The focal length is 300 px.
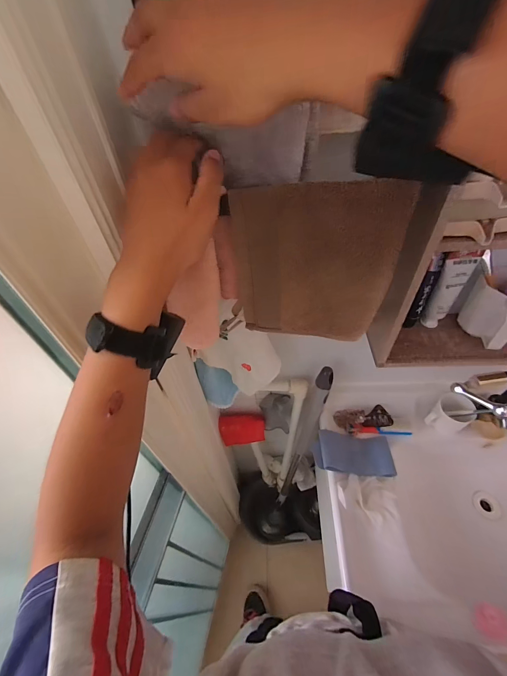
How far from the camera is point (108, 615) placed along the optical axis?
0.195 meters

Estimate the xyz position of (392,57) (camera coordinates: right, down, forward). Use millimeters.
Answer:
(59, -119, 128)

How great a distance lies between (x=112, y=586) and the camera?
0.210m

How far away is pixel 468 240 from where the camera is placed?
14.10 inches

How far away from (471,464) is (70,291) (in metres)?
0.963

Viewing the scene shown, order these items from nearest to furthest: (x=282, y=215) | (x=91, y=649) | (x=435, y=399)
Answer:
(x=91, y=649) → (x=282, y=215) → (x=435, y=399)

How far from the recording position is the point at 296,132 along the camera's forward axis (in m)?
0.266

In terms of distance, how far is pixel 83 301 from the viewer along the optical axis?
279 millimetres

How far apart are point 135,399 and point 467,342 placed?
53.6 cm

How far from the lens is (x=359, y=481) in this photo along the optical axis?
2.206ft

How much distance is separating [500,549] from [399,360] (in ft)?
2.061

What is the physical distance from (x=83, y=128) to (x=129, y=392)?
8.45 inches

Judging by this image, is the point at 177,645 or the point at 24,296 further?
the point at 177,645

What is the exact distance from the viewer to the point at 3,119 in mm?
196

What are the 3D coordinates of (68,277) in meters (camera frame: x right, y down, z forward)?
(-0.164, -0.054, 0.262)

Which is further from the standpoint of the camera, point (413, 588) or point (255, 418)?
point (255, 418)

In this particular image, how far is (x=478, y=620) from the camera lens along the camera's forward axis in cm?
50.2

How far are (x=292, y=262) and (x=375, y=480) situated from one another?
0.589 m

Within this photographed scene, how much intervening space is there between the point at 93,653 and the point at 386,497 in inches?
24.77

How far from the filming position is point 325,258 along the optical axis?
306mm

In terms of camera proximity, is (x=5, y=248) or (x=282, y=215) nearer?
(x=5, y=248)

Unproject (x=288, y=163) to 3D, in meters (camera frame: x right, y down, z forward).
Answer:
(0.033, -0.165, 0.283)

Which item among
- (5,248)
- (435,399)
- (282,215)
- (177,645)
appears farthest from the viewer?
(177,645)
